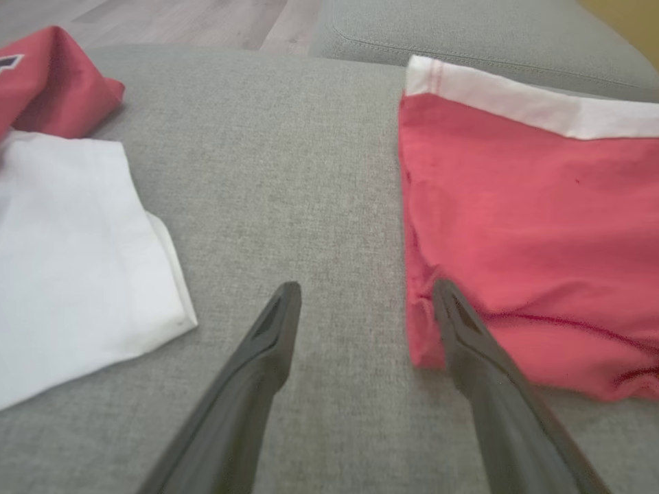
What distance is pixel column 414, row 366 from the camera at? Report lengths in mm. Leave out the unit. 109
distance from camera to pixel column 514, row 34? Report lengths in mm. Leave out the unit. 448
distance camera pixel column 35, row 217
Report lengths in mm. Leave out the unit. 146
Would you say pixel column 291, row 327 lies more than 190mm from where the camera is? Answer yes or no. No.
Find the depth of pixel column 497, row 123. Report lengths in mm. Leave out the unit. 182
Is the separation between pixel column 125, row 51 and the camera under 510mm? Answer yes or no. Yes.
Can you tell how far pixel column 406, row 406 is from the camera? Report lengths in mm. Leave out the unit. 102
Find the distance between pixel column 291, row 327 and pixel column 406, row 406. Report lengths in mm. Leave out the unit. 46
